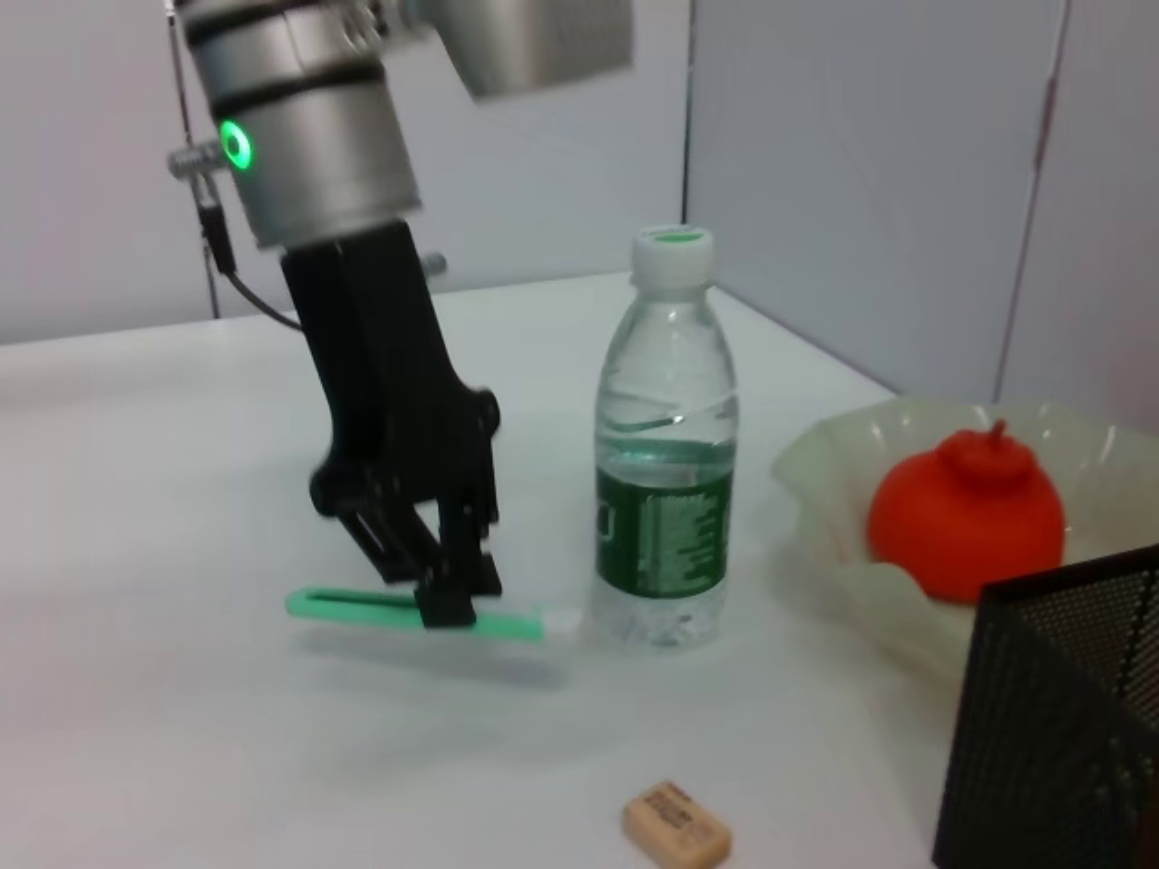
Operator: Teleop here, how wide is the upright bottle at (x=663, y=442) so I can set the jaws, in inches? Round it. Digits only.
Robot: 2
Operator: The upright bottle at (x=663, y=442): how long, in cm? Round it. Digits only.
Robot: 18
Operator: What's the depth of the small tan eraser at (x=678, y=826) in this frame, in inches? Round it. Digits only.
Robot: 15
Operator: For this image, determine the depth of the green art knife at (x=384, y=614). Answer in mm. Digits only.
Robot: 433
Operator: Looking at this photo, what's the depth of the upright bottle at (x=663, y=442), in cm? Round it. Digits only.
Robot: 44
